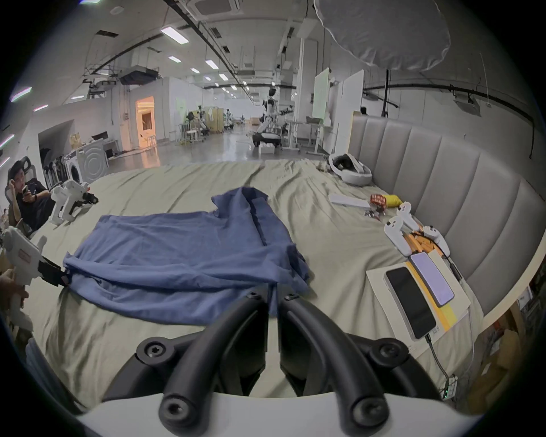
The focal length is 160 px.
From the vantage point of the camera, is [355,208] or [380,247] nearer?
[380,247]

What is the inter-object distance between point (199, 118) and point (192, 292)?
7.03m

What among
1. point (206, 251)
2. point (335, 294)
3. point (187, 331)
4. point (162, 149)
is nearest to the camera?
point (187, 331)

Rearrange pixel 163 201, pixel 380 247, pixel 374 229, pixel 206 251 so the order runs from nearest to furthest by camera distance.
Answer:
pixel 206 251, pixel 380 247, pixel 374 229, pixel 163 201

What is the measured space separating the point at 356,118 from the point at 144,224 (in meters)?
1.14

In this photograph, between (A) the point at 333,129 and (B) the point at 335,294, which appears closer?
(B) the point at 335,294

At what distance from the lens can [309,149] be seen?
12.956 feet

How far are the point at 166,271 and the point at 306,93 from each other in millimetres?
5996

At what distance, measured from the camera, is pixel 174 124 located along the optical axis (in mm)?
5050

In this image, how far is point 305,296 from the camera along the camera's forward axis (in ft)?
0.82

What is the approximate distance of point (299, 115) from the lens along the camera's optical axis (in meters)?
4.63

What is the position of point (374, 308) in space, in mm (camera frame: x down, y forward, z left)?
(159, 222, -179)

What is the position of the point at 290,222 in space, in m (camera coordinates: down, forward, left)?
(0.008, 0.422, -0.045)

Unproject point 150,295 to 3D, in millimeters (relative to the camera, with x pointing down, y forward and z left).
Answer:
(136, 213, 219)

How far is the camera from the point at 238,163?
2.813ft

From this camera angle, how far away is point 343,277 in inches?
11.12

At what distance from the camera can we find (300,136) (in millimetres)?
4740

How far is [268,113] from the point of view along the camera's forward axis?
3360 millimetres

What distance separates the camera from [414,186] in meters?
0.46

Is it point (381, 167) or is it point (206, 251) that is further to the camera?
point (381, 167)

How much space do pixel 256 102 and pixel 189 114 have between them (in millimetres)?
2691

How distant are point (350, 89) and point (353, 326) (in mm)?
3311

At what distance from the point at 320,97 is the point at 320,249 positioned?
4.19 meters
